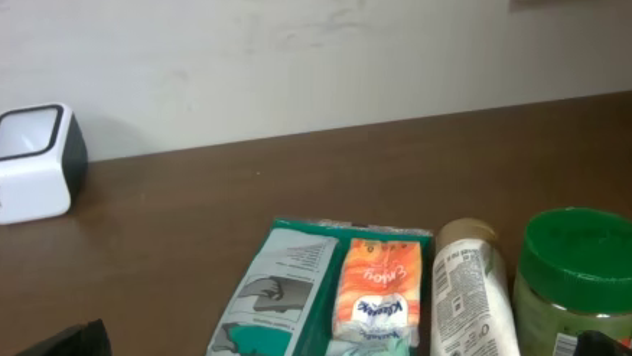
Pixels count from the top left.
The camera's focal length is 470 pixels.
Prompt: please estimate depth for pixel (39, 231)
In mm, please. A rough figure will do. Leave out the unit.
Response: 480

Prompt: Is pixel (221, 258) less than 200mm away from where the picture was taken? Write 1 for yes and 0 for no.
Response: 0

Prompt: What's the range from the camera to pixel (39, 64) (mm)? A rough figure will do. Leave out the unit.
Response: 557

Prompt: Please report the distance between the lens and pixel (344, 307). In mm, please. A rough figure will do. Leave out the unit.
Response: 295

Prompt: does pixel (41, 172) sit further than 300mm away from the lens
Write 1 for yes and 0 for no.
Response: 1

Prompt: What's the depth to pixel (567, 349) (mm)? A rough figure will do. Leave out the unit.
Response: 247

